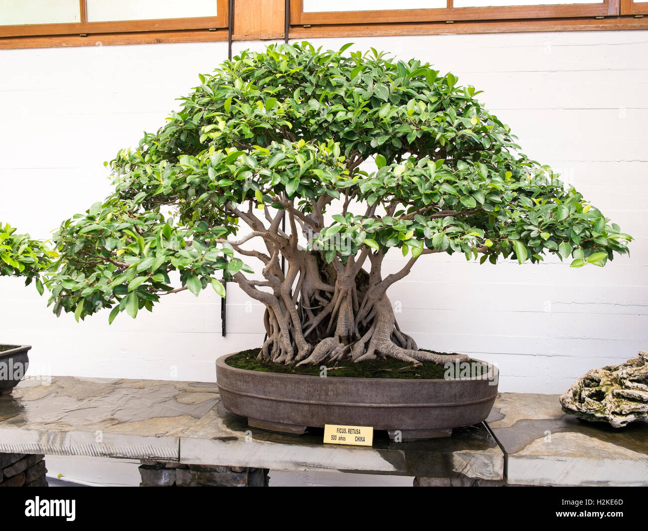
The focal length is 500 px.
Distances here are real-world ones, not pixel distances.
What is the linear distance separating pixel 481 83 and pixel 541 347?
131cm

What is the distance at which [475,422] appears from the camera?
1441mm

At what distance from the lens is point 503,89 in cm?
243

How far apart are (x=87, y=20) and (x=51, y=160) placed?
30.5 inches

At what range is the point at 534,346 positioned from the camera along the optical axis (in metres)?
2.40

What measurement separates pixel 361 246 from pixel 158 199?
635mm

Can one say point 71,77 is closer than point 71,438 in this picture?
No

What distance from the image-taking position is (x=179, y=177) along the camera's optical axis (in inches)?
49.5

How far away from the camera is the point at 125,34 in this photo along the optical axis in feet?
8.70

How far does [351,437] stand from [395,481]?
1.38 meters

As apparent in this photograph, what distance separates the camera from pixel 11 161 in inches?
107

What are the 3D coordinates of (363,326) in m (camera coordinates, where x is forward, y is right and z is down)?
(1.75, 0.14, 0.21)

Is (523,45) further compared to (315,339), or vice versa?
(523,45)

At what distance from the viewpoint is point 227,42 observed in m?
2.55

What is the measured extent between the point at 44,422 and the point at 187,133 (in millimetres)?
1002

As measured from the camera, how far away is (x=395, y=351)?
161 centimetres

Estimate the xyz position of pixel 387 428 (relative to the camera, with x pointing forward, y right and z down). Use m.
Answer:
(1.36, 0.17, 0.44)

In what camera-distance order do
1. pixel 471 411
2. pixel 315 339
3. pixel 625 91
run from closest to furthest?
pixel 471 411 → pixel 315 339 → pixel 625 91

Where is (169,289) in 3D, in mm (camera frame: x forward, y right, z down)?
(1277, -394, 62)

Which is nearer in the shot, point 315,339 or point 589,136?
point 315,339

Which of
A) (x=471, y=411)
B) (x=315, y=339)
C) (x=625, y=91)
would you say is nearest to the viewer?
(x=471, y=411)

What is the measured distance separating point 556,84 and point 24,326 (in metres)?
3.01

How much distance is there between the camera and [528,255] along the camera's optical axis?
1269 millimetres
